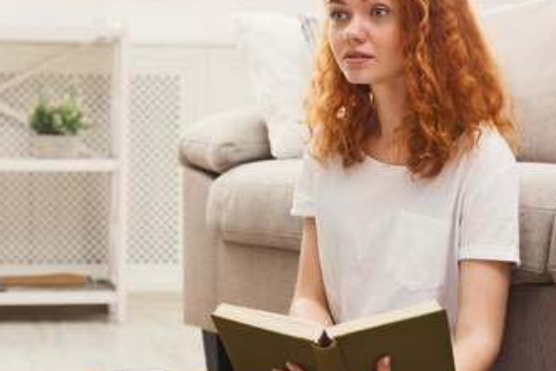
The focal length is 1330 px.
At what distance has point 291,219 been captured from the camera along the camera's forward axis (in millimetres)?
2413

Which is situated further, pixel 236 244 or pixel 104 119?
pixel 104 119

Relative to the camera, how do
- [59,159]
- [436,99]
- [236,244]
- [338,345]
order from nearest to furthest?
[338,345]
[436,99]
[236,244]
[59,159]

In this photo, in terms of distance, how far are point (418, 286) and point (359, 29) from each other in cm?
35

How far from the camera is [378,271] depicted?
5.98ft

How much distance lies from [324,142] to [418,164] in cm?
17

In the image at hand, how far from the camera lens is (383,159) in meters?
1.86

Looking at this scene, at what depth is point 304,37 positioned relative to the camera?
295 cm

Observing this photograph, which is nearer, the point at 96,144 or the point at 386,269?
the point at 386,269

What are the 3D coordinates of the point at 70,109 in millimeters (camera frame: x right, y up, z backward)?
(-602, 221, -3847)

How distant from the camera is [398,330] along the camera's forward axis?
4.84 feet

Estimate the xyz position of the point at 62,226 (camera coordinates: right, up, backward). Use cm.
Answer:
(-68, -13, -414)

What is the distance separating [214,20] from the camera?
166 inches

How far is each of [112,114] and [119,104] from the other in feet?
0.91

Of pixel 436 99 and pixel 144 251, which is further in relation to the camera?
pixel 144 251

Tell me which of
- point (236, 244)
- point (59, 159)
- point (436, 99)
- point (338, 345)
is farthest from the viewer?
point (59, 159)

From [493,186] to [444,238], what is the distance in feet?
0.31

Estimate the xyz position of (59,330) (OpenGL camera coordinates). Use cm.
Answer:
(-60, -40, -363)

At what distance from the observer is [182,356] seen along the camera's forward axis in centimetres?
323

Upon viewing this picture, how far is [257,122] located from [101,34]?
3.54ft

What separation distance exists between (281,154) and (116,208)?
4.17 feet

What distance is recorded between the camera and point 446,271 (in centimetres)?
179

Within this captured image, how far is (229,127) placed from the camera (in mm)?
2815
